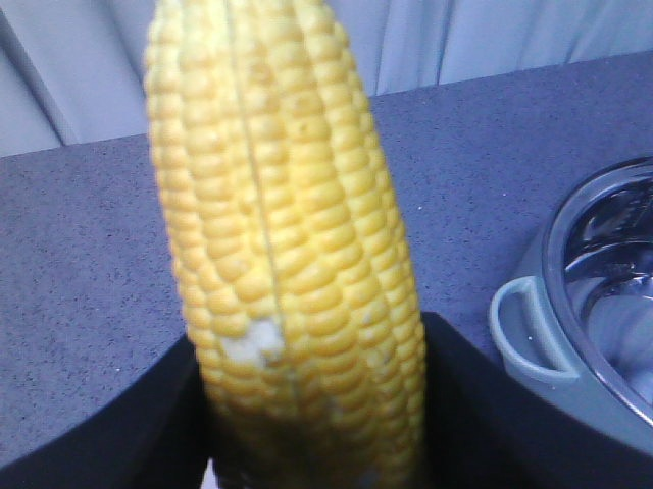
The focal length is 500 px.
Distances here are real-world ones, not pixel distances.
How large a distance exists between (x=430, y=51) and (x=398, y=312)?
0.605 metres

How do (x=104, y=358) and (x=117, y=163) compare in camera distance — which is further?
(x=117, y=163)

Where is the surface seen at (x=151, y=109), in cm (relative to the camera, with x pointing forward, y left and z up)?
(8.7, 2.7, 1.9)

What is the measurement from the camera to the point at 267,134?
0.081 m

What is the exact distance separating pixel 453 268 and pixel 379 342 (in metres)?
0.422

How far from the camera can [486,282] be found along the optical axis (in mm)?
480

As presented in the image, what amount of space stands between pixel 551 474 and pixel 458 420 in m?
0.026

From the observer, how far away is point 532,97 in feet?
2.104

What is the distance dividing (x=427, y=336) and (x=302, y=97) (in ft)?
0.175

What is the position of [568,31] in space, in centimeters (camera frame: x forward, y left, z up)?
(65.5, -32.8, 24.3)

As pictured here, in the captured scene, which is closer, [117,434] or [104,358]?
[117,434]

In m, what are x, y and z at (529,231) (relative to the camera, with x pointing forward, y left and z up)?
(0.512, -0.217, -0.011)

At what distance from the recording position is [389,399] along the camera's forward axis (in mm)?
92

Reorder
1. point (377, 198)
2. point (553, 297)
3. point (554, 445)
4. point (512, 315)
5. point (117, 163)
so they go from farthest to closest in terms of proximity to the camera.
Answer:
point (117, 163)
point (512, 315)
point (553, 297)
point (377, 198)
point (554, 445)

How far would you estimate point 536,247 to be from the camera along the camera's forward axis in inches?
14.46

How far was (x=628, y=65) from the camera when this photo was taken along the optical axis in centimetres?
66.7

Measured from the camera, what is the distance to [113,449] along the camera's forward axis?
6.7 cm

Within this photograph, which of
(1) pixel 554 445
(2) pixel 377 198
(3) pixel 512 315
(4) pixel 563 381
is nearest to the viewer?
(1) pixel 554 445

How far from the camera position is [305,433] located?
0.089m

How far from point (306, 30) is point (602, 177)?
372mm

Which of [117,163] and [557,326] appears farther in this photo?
[117,163]

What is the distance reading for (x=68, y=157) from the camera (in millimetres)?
632

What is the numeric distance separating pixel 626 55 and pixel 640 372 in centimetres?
47.0
